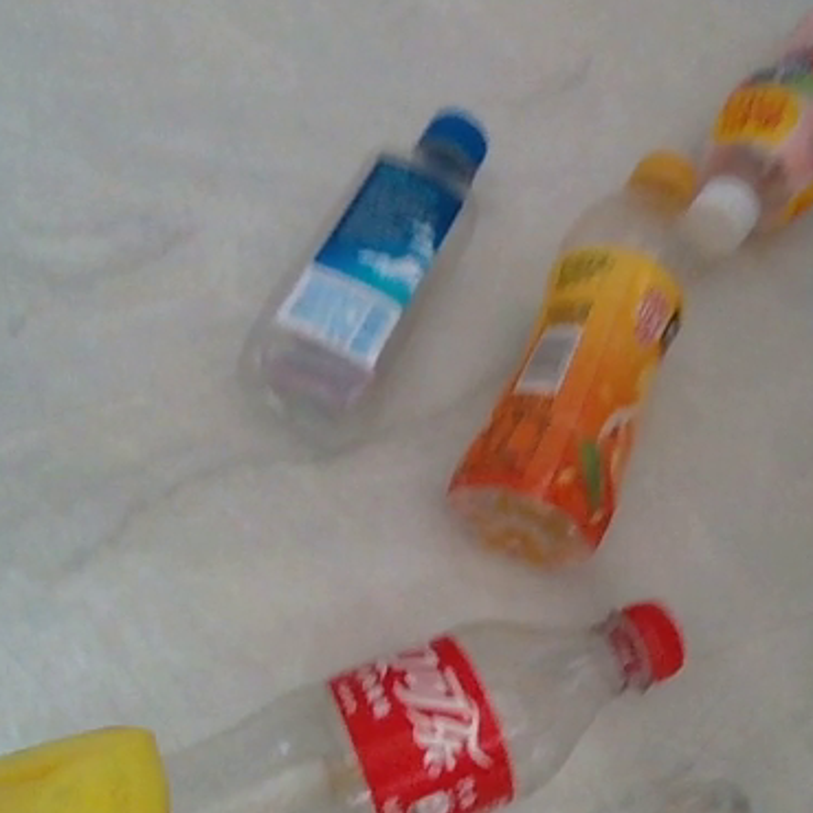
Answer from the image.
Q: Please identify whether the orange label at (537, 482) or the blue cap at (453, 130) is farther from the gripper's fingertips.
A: the blue cap
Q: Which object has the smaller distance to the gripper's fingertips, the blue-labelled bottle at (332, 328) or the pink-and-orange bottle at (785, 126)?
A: the blue-labelled bottle
